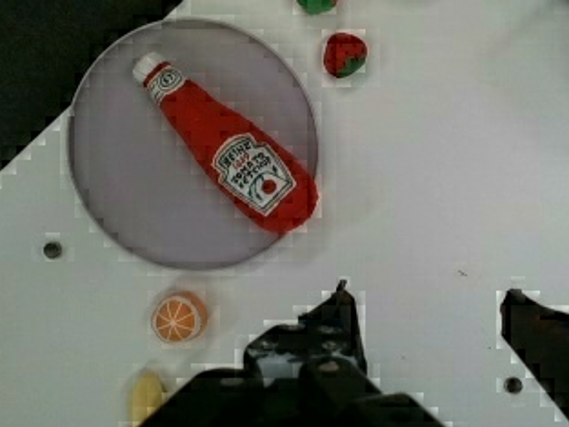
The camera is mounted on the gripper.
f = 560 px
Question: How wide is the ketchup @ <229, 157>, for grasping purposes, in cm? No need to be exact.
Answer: Probably around 6 centimeters.

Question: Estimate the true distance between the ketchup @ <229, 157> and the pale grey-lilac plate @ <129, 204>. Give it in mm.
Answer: approx 118 millimeters

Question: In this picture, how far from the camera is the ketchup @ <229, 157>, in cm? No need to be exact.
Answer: Depth: 50 centimeters.

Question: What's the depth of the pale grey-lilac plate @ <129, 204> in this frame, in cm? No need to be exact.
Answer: I'd say 54 centimeters.

